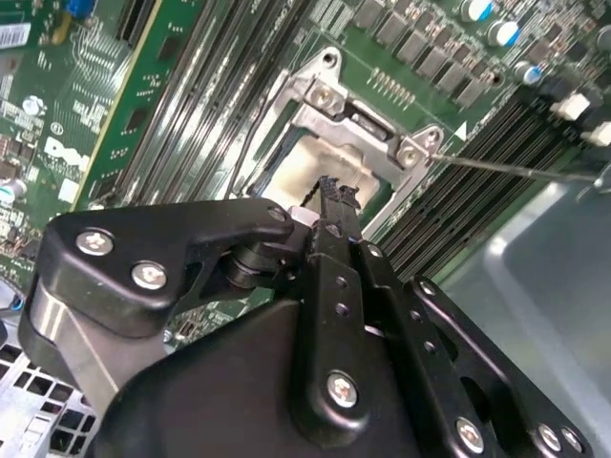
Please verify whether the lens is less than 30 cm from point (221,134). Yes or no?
yes

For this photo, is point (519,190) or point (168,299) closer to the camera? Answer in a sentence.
Between point (519,190) and point (168,299), the one that comes first in depth is point (168,299).

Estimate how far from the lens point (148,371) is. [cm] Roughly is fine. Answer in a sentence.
The picture puts point (148,371) at a depth of 6 cm.

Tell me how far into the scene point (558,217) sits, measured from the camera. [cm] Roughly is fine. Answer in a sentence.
In camera coordinates, point (558,217) has a depth of 17 cm.

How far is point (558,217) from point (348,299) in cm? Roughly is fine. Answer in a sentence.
The segment joining point (558,217) and point (348,299) has a length of 14 cm.

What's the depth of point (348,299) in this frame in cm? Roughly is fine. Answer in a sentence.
Point (348,299) has a depth from the camera of 9 cm.

